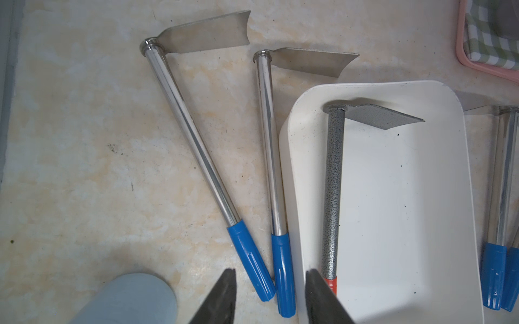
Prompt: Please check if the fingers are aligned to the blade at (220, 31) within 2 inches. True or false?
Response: False.

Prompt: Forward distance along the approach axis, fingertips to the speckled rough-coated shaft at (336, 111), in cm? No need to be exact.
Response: Approximately 19 centimetres.

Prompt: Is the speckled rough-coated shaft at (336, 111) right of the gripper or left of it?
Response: Right, as far as I can tell.

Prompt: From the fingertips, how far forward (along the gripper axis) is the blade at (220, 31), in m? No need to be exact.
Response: About 0.22 metres.

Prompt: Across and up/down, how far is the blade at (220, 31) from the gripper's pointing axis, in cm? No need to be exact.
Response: Move 5 centimetres to the left and 13 centimetres up.

